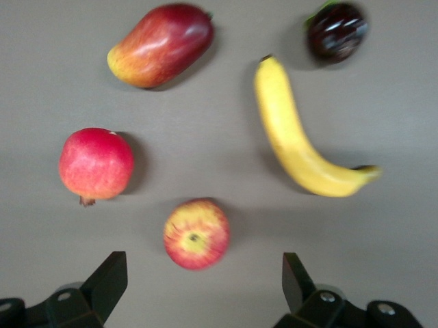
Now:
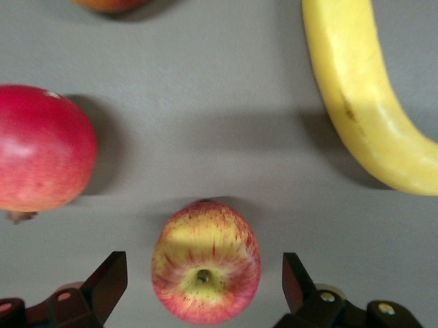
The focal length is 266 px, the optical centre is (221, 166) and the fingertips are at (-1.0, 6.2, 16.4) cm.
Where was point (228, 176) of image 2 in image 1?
[213, 184]
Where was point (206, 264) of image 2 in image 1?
[196, 229]
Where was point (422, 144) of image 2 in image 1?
[322, 165]
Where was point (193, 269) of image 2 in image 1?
[188, 232]
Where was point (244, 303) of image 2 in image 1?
[218, 255]
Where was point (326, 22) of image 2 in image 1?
[265, 97]
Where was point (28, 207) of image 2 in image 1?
[97, 195]
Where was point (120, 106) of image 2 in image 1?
[147, 139]
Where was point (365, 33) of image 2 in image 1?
[286, 103]
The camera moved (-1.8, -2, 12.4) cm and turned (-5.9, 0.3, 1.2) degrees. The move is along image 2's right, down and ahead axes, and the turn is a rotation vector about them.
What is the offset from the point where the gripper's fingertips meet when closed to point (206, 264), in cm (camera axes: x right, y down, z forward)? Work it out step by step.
Same point in image 1: (196, 229)
Lens distortion: small
With the camera's turn undone = (196, 229) rotated by (5.9, -0.3, -1.2) degrees = (196, 201)
Shift in y = 201 - 264 = -63 px
Pixels from centre = 201 - 166 = 35 px
Depth = (focal length * move down - pixels from centre * move ahead) / shift = (266 * (-2) - 35 * 12.4) / (-63) = (-532 - 434) / (-63) = -966 / (-63) = 15.3 cm
Right of the camera = (x - centre x) * depth / focal length = (206 - 221) * 15.3 / 266 = -0.9 cm
Down from the camera = (y - centre y) * depth / focal length = (264 - 166) * 15.3 / 266 = 5.6 cm
Offset = (right, down, depth) - fingertips = (-0.9, 5.6, 15.3) - (-1.0, 6.2, 16.4) = (0.1, -0.6, -1.1) cm
Is that point where the fingertips would close? yes
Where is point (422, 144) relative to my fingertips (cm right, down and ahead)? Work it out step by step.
Same point in image 1: (322, 165)
Lens distortion: small
With the camera's turn undone = (322, 165) rotated by (5.9, -0.3, -1.2) degrees = (321, 135)
Shift in x = 321 - 422 = -101 px
Pixels from centre = 321 - 221 = 100 px
Depth = (focal length * move right - pixels from centre * move ahead) / shift = (266 * (-1.8) - 100 * 12.4) / (-101) = (-478.8 - 1240) / (-101) = -1718.8 / (-101) = 17.0 cm
Right of the camera: about 13.0 cm
Down from the camera: about -1.5 cm
Offset = (right, down, depth) - fingertips = (13.0, -1.5, 17.0) - (-1.0, 6.2, 16.4) = (14.0, -7.7, 0.6) cm
Is that point where the fingertips would close? no
